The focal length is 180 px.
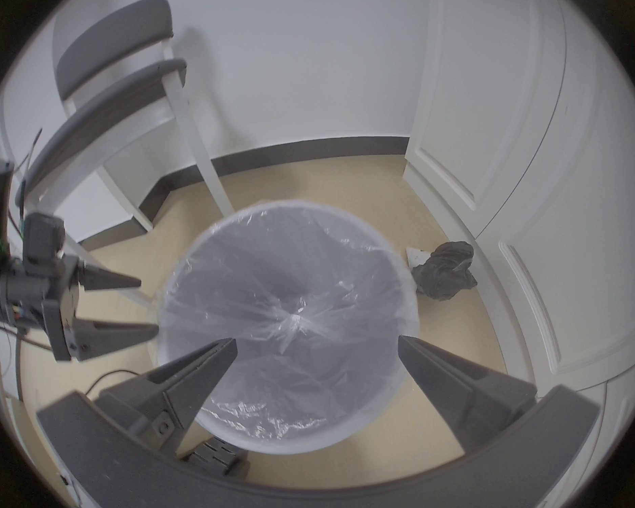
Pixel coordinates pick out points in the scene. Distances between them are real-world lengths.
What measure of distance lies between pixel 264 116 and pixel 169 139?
0.41 m

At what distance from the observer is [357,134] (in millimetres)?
669

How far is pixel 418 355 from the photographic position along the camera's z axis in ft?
0.23

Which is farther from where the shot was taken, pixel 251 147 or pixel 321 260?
pixel 251 147

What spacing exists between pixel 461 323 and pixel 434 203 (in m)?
0.37

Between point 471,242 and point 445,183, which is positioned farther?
point 445,183

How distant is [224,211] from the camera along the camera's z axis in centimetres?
35.2

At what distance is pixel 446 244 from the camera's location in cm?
27.4

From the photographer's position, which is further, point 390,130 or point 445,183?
point 390,130

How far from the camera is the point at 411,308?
12.7 cm

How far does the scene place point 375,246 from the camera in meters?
0.16

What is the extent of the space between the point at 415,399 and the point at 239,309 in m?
0.36

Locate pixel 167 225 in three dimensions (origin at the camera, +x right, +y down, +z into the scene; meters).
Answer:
(-0.583, -0.112, 0.550)

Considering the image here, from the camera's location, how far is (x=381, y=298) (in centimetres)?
15.6

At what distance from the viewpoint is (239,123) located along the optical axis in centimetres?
55.2

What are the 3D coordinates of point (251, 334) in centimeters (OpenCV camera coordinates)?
(-8.7, 10.7, 21.2)

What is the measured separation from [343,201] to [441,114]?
39.9 cm

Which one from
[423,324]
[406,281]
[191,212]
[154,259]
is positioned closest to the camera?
[406,281]

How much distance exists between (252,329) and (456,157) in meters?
0.58

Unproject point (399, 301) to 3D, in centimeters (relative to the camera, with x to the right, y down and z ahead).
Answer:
(6.8, 4.0, 13.7)

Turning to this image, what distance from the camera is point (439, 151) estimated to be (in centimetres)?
39.6

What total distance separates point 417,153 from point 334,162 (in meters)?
0.36

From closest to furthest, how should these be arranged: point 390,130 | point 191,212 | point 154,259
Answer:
point 154,259, point 191,212, point 390,130
